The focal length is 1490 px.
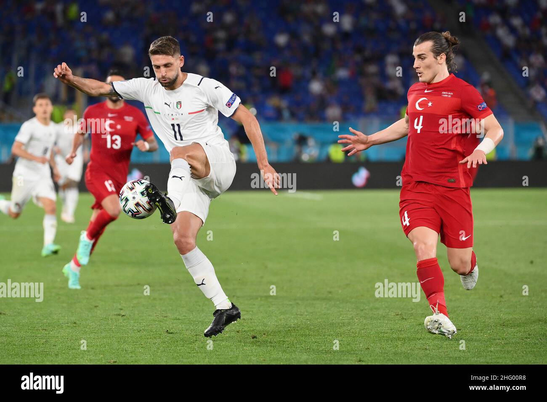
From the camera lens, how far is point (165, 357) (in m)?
10.1

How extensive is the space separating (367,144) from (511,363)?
3269mm

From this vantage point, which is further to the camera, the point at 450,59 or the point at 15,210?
the point at 15,210

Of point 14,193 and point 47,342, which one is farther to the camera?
point 14,193

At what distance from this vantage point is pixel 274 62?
60.9 m

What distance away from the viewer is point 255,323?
41.9ft

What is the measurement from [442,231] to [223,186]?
6.00 feet

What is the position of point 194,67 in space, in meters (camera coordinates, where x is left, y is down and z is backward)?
(3.07, -5.18, -58.03)

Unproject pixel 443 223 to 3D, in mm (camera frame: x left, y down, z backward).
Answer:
(-1342, 177, -11773)

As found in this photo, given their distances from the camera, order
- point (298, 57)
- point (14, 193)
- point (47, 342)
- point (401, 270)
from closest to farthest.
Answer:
1. point (47, 342)
2. point (401, 270)
3. point (14, 193)
4. point (298, 57)

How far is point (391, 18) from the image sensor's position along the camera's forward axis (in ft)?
214

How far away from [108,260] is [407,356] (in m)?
11.4

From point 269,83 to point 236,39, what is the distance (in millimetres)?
3370

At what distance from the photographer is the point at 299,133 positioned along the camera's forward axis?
5091cm

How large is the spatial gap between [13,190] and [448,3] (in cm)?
5012

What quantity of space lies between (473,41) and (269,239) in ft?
143

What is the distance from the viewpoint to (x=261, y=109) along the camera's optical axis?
5600 cm

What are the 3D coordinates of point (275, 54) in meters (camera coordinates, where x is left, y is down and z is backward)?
(-0.10, -6.03, -61.56)

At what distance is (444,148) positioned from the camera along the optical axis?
11625 millimetres

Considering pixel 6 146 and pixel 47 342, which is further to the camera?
pixel 6 146

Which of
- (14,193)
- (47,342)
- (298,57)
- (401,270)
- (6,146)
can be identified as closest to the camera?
(47,342)

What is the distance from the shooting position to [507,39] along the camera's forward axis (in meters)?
64.7

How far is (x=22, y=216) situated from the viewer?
113 ft
